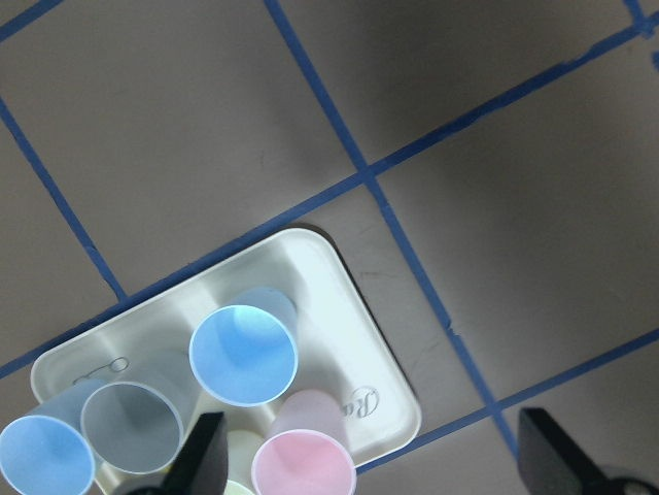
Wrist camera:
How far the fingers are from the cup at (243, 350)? 237 mm
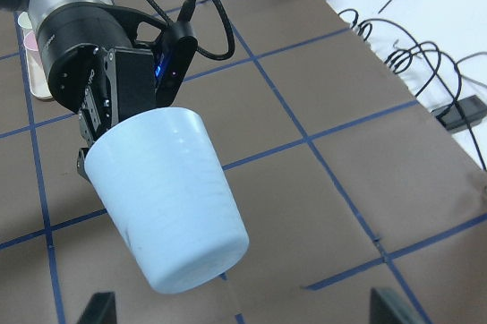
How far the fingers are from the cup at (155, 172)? 82 mm
